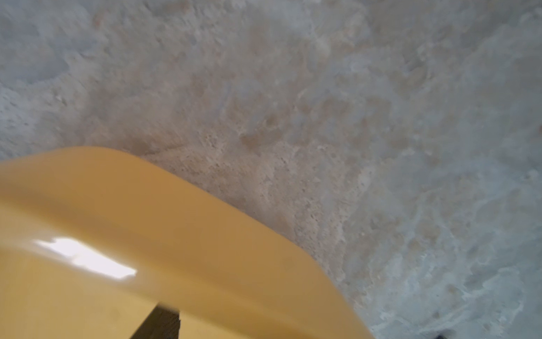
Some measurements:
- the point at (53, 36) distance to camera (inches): 2.8
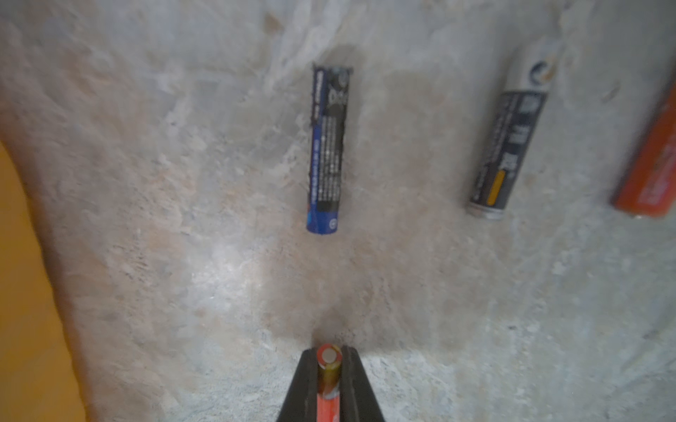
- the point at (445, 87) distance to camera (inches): 2.7
